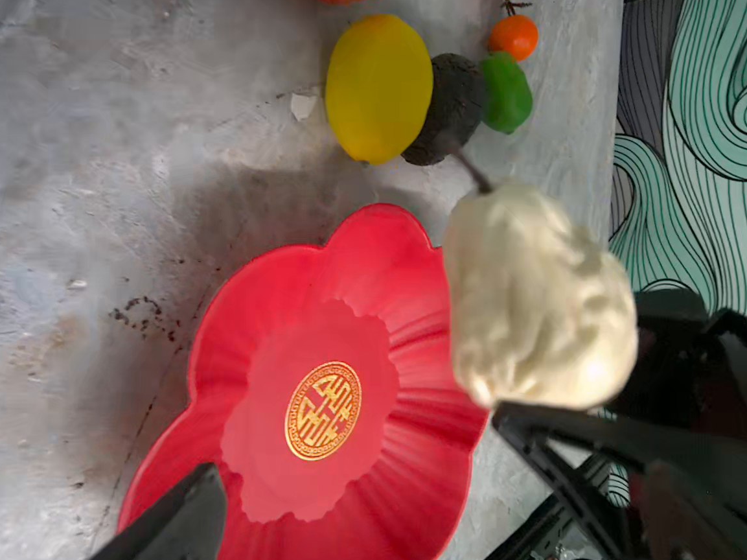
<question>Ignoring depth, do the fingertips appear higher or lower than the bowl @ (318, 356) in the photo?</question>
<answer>Lower</answer>
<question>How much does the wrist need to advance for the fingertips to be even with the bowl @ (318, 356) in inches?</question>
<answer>Around 6.3 inches</answer>
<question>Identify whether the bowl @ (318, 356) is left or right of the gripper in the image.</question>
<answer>Left</answer>
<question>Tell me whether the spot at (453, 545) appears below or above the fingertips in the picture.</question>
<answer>Below</answer>
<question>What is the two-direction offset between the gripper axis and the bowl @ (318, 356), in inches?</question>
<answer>Left by 2.8 inches; down by 4.2 inches</answer>
